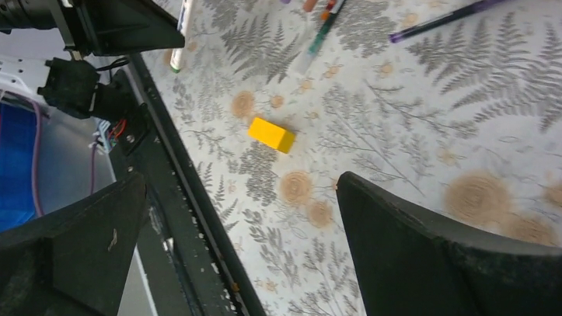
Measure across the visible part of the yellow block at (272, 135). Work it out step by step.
True span ≈ 5.8 cm
Edge pixels: (250, 124), (292, 145)
Span in pixels = √((292 − 250)² + (145 − 124)²) = 47 px
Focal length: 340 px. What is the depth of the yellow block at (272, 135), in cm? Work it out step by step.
Distance = focal length × true span / span in pixels = 340 × 5.8 / 47 = 42.0 cm
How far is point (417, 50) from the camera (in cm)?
34.2
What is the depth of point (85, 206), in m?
0.101
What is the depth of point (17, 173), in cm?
78.2
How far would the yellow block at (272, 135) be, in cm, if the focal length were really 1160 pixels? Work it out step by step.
Distance = focal length × true span / span in pixels = 1160 × 5.8 / 47 = 143.1 cm
